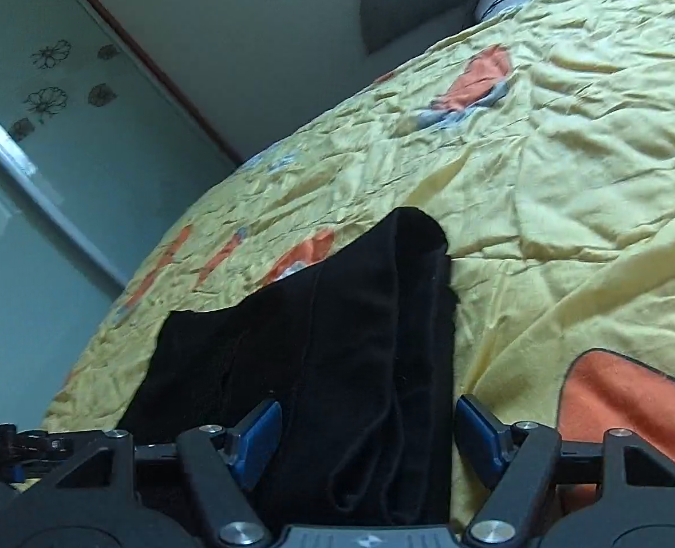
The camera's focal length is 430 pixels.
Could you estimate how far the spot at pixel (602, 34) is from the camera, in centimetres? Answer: 29 centimetres
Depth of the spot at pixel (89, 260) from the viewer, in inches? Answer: 44 inches
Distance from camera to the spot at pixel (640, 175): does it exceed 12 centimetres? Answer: Yes
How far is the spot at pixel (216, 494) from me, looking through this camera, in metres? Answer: 0.07 metres
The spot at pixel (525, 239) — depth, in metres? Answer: 0.19 metres
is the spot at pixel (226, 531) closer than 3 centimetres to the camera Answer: No
